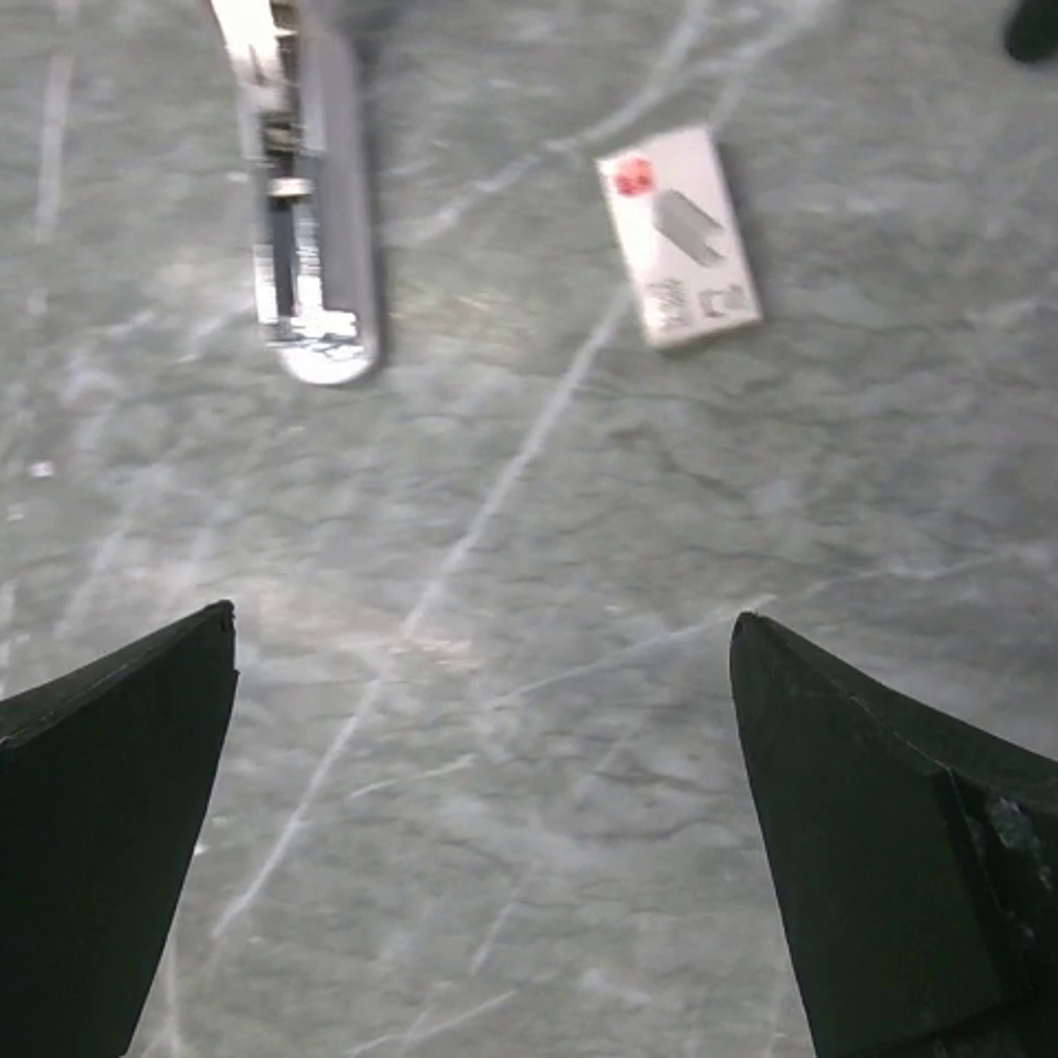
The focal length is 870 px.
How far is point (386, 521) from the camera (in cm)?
27.5
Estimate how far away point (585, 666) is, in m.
0.27
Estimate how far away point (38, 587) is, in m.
0.30
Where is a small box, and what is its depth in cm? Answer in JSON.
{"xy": [666, 192], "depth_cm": 23.2}
